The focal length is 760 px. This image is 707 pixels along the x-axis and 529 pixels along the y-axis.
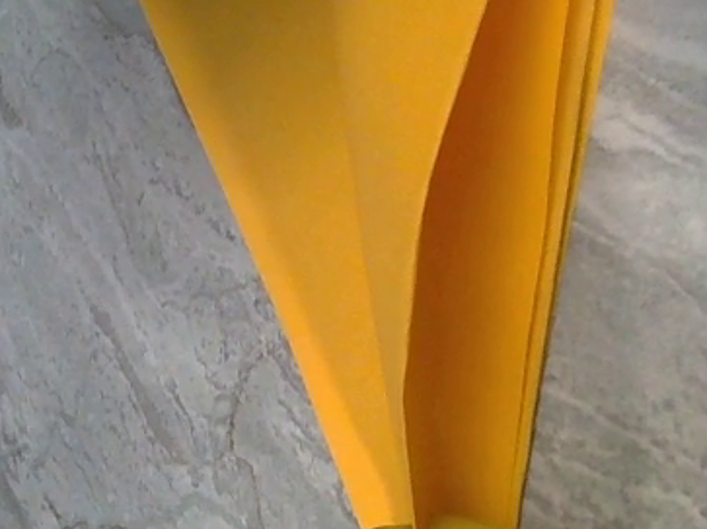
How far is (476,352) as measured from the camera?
9.1cm

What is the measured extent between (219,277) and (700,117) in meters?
0.09

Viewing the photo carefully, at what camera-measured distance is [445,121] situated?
9.1 cm

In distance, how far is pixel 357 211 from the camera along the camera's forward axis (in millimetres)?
106

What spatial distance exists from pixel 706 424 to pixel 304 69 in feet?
0.24

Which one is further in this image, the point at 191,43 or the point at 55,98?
the point at 55,98

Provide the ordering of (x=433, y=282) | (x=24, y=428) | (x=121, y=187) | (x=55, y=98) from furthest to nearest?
(x=24, y=428), (x=55, y=98), (x=121, y=187), (x=433, y=282)

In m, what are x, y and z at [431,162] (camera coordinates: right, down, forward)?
(0.010, -0.012, 0.093)

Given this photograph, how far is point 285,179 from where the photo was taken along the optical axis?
0.12 meters

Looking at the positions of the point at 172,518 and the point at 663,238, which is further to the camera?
the point at 172,518

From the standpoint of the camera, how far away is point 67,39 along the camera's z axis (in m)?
0.18

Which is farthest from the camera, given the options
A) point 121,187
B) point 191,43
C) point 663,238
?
point 121,187

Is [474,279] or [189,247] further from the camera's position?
[189,247]

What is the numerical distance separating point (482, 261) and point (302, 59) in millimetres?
45

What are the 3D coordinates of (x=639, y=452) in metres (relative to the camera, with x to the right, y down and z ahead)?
(0.030, 0.020, 0.076)

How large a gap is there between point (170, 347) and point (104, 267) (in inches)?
1.24

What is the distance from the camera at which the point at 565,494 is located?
0.274 feet

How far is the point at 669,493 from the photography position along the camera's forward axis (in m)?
0.07

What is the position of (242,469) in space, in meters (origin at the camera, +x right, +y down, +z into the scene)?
(-0.019, 0.035, 0.132)

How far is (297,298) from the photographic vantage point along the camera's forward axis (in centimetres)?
11.8

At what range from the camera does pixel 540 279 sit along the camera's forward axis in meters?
0.08

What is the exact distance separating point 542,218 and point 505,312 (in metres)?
0.01

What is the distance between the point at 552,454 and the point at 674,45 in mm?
46
